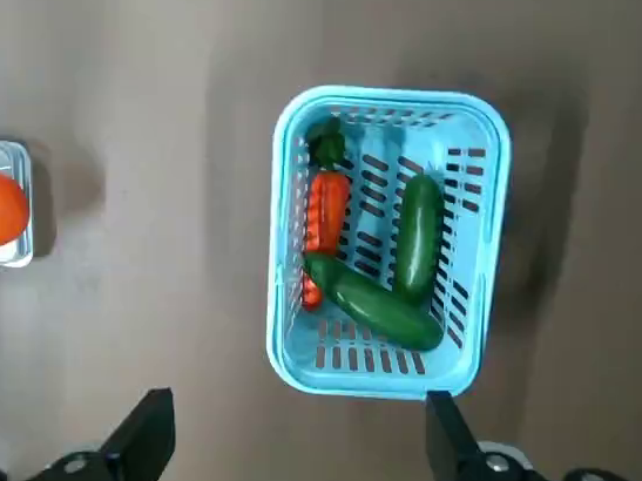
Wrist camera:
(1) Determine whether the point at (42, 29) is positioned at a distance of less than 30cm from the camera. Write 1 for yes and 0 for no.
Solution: 0
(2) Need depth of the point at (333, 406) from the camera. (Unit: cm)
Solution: 59.3cm
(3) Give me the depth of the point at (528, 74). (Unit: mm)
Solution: 503mm
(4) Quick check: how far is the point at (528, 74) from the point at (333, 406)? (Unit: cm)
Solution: 46.7cm
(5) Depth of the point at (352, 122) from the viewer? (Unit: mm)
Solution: 494mm
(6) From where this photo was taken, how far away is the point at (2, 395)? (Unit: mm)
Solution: 605mm
